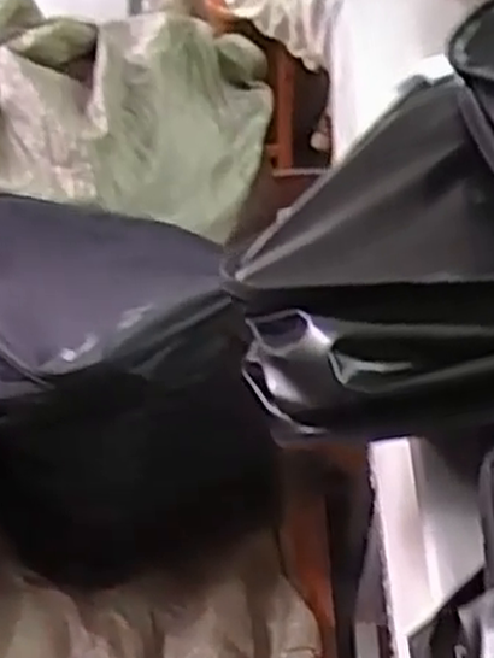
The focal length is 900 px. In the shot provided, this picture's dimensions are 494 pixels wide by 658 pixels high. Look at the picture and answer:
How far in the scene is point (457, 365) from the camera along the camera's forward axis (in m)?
0.59

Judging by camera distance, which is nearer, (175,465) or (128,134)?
(175,465)

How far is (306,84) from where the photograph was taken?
2601 mm

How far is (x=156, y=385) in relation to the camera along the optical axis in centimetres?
123.9

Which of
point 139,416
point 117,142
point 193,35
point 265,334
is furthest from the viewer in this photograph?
point 193,35

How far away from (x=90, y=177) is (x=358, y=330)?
3.623ft

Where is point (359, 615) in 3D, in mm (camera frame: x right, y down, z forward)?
(172, 432, 1337)

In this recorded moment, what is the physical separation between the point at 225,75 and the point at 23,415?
3.254 feet

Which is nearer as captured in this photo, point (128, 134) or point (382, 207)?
point (382, 207)

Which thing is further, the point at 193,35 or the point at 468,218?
the point at 193,35

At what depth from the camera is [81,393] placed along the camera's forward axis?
1.23 meters

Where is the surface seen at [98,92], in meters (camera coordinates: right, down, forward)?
(-0.267, -0.411, 1.653)

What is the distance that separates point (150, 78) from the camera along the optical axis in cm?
173.7

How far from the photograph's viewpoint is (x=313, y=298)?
651 mm

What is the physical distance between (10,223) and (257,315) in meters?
0.90

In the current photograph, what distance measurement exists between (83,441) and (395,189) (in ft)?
2.08

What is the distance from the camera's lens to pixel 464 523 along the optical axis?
64.9 cm

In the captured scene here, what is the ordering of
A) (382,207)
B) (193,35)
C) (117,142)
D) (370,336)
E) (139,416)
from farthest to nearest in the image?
(193,35) → (117,142) → (139,416) → (382,207) → (370,336)

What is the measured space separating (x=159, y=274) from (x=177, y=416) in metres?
0.28

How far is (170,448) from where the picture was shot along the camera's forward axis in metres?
1.25

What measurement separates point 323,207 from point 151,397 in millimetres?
551

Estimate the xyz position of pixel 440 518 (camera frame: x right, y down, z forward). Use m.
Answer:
(0.140, 0.138, 0.657)

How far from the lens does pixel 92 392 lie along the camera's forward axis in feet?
4.03
